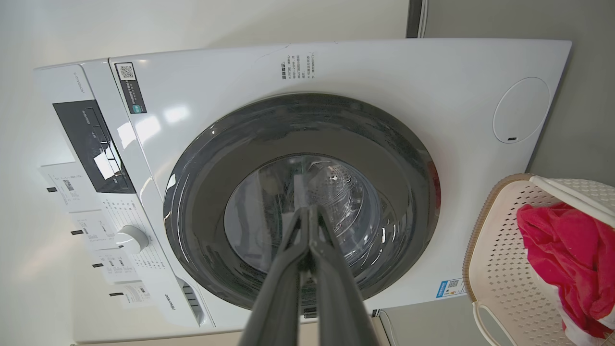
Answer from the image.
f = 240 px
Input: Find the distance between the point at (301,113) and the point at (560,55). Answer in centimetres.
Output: The distance separating the point at (301,113) and the point at (560,55) is roughly 45cm.
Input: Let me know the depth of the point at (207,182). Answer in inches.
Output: The point at (207,182) appears at a camera distance of 14in.
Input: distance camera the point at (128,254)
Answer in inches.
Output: The point at (128,254) is at a depth of 19in.
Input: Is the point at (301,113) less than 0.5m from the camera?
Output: Yes
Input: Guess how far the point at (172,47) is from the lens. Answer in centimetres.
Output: The distance between the lens and the point at (172,47) is 58cm.
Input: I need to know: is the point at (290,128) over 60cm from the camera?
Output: No
